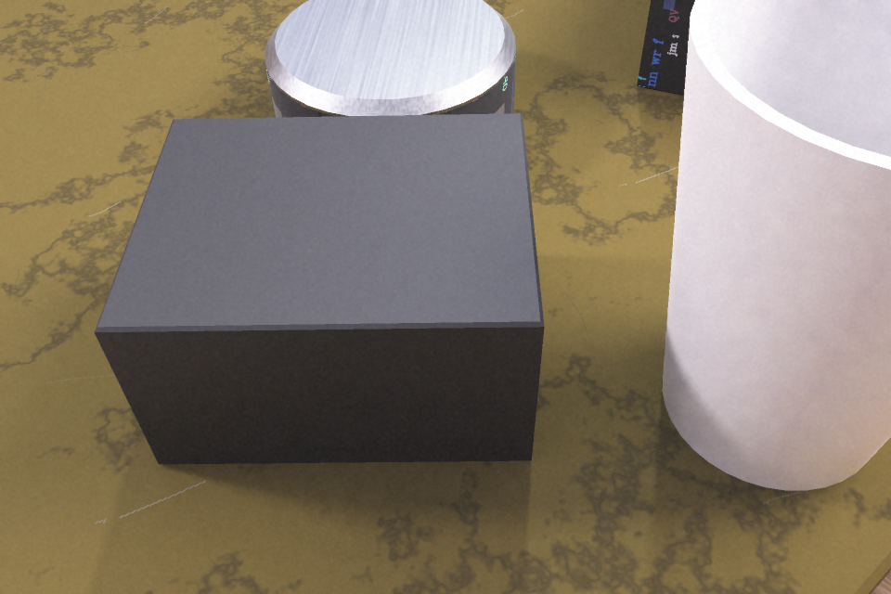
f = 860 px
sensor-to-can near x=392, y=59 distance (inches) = 10.9
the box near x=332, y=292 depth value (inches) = 7.2
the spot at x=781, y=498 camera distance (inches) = 8.1
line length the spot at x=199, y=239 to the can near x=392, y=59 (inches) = 4.4
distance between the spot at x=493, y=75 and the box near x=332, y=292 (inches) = 4.8
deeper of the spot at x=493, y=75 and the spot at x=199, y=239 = spot at x=493, y=75
